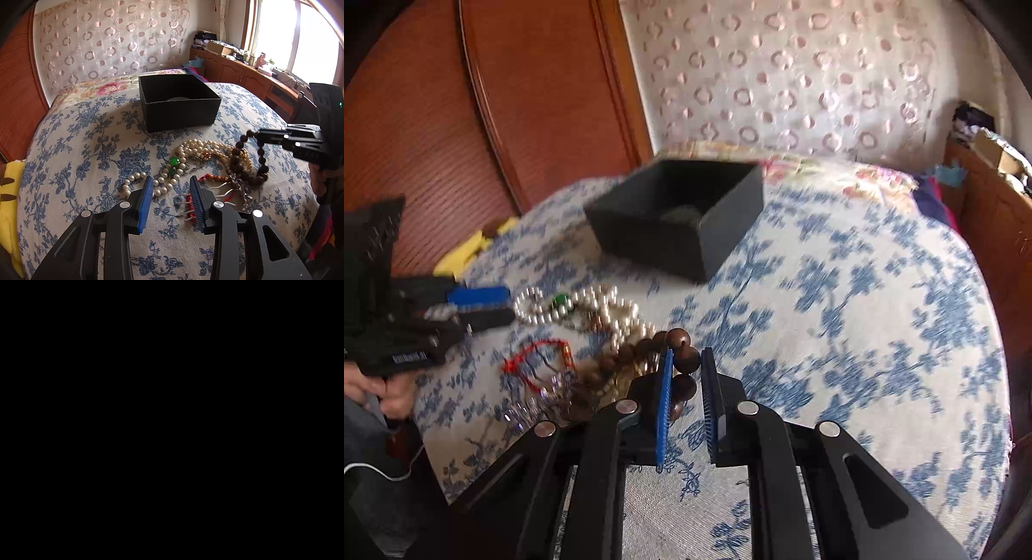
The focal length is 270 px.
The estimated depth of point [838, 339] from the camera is 15.1 centimeters.
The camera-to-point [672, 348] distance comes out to 13.1 centimeters.
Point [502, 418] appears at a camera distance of 14.6 centimeters.
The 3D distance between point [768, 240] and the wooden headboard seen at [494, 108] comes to 100.8 centimeters.
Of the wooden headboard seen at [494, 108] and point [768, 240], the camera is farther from the wooden headboard seen at [494, 108].
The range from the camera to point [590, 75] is 87.0 centimeters.
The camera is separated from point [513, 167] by 74.1 centimeters.
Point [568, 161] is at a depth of 96.1 centimeters.
